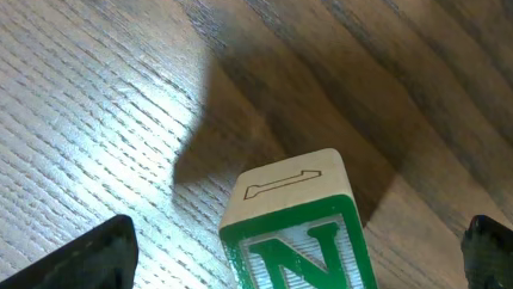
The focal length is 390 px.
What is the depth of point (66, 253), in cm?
7.4
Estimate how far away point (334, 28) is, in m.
0.102
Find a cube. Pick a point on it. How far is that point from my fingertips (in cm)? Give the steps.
Where the fingertips would meet: at (292, 239), depth ≈ 9.5 cm
Cube: at (291, 238), depth ≈ 8.1 cm
Ahead = object depth - fingertip depth = 8.1 - 9.5 = -1.4 cm
Right of the fingertips ≈ 0.0 cm
Down from the fingertips ≈ -0.5 cm
Straight-line distance = sqrt(ahead^2 + right^2 + down^2) = sqrt((-1.4)^2 + 0.0^2 + (-0.5)^2) = 1.5 cm
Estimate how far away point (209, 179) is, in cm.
11.0
